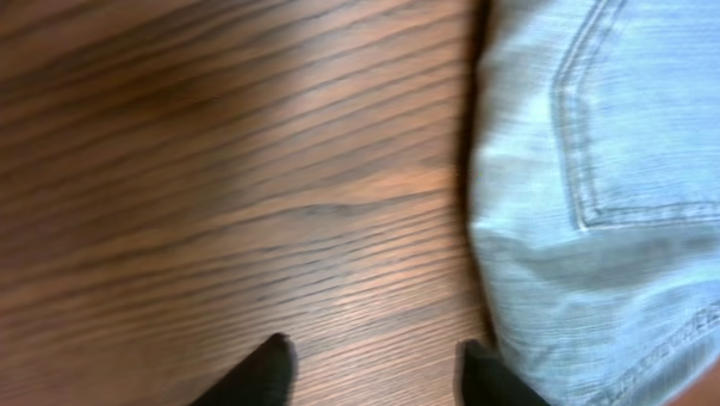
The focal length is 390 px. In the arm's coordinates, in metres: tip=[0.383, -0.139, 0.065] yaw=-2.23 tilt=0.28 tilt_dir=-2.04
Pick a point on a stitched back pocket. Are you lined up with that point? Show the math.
Stitched back pocket: at (655, 94)
Where the gripper would land: (326, 228)
Offset right in the image ≈ 0.149 m
Offset up in the image ≈ 0.052 m
Image right, in the arm's axes = (cos(yaw), sin(yaw)) = (cos(-2.23), sin(-2.23)) = (-0.612, -0.790)
Image up, in the arm's axes = (-sin(yaw), cos(yaw)) = (0.790, -0.612)
Move = offset right × image right + offset up × image up = 0.149 × (-0.612, -0.790) + 0.052 × (0.790, -0.612) = (-0.050, -0.150) m
New position = tip + move = (0.383, -0.139) + (-0.050, -0.150) = (0.333, -0.289) m
Length of the move = √((-0.050)² + (-0.150)²) = 0.158 m
Lined up (within 0.02 m)? 0.158 ≥ 0.02, so no
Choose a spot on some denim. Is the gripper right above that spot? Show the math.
Denim: at (615, 167)
Where the gripper would land: (326, 228)
Offset right in the image ≈ 0.134 m
Offset up in the image ≈ 0.020 m
Image right, in the arm's axes = (cos(yaw), sin(yaw)) = (cos(-2.23), sin(-2.23)) = (-0.612, -0.790)
Image up, in the arm's axes = (-sin(yaw), cos(yaw)) = (0.790, -0.612)
Move = offset right × image right + offset up × image up = 0.134 × (-0.612, -0.790) + 0.020 × (0.790, -0.612) = (-0.066, -0.118) m
New position = tip + move = (0.383, -0.139) + (-0.066, -0.118) = (0.317, -0.257) m
Length of the move = √((-0.066)² + (-0.118)²) = 0.135 m
Lined up (within 0.02 m)? 0.135 ≥ 0.02, so no
